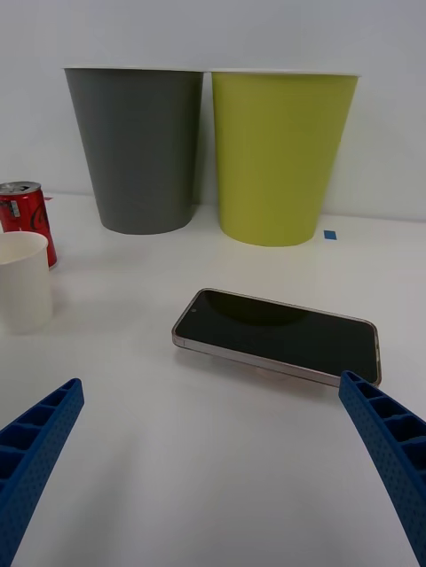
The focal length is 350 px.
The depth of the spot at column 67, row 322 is 355 millimetres.
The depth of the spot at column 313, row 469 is 227 millimetres.
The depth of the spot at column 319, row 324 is 299 millimetres.
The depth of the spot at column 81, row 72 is 433 millimetres.
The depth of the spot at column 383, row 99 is 544 millimetres.
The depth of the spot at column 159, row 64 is 576 millimetres.
